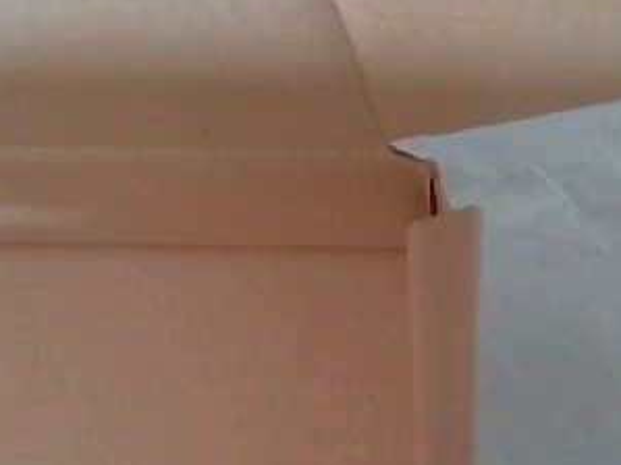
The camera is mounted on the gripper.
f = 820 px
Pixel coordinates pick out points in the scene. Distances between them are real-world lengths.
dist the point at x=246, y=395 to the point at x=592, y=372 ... 8.7 cm
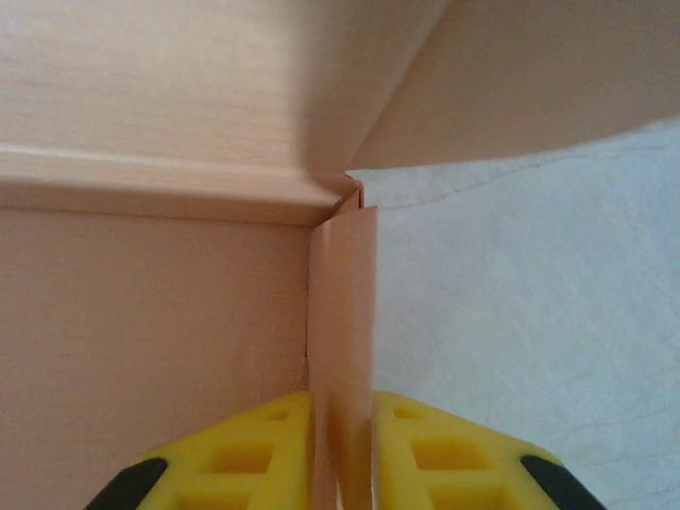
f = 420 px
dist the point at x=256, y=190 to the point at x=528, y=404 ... 10.7 cm
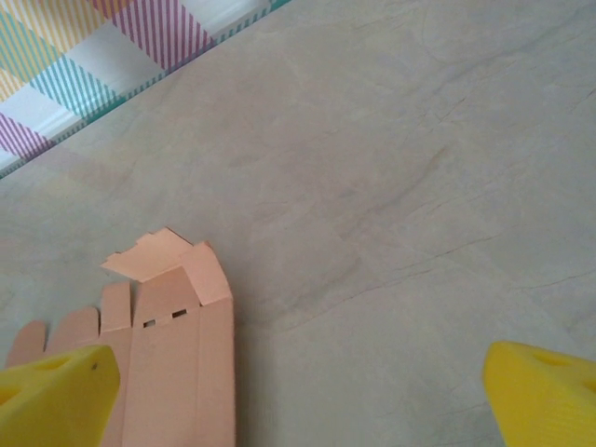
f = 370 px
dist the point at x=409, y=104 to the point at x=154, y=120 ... 31.6 cm
